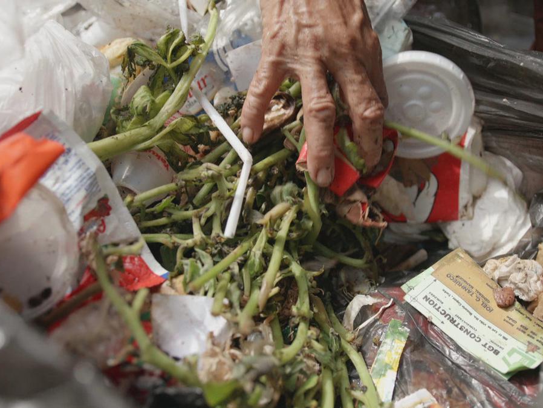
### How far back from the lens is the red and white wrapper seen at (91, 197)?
450 mm

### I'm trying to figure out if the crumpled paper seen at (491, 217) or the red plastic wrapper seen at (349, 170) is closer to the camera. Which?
The red plastic wrapper

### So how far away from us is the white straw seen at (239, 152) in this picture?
524 mm

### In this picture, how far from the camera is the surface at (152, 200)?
531 mm

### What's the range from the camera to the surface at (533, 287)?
561 mm

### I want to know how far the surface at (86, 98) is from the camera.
541 mm

